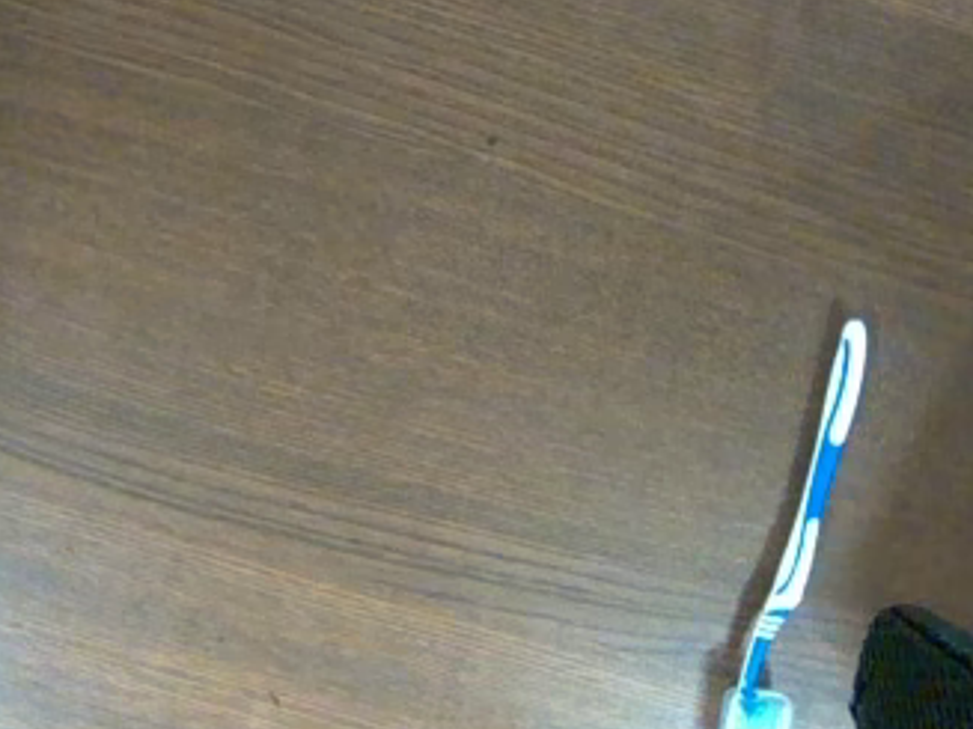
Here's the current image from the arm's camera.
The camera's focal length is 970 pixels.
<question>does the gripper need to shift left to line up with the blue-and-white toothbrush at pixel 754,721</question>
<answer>No.</answer>
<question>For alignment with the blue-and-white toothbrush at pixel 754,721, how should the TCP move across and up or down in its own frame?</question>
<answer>Right 13.9 centimeters / down 24.3 centimeters.</answer>
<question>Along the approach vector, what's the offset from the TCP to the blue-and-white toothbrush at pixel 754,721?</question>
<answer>20.8 centimeters.</answer>
